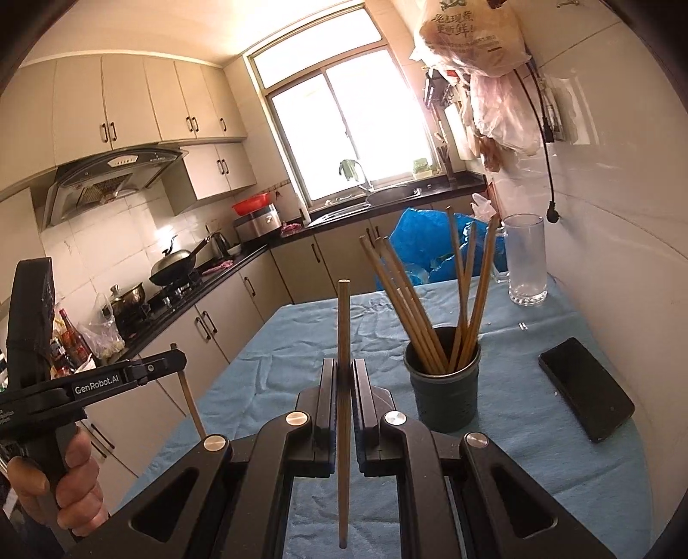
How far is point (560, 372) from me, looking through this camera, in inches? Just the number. 9.5
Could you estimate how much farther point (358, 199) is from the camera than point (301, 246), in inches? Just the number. 10.7
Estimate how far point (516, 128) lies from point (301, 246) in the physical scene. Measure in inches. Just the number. 56.1
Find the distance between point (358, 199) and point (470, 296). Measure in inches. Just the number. 65.3
